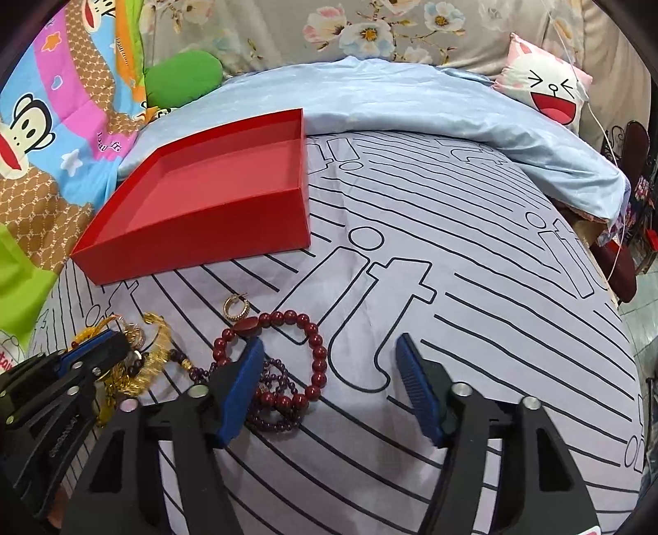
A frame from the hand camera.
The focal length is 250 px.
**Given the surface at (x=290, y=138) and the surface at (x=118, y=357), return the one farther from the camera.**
the surface at (x=290, y=138)

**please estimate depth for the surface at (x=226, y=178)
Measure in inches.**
10.7in

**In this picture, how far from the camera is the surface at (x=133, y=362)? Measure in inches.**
4.8in

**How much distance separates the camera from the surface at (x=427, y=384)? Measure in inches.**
3.1in

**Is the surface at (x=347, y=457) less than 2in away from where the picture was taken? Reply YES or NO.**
NO

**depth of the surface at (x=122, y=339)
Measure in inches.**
4.7in

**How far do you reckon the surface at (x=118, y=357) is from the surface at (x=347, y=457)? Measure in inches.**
5.6in

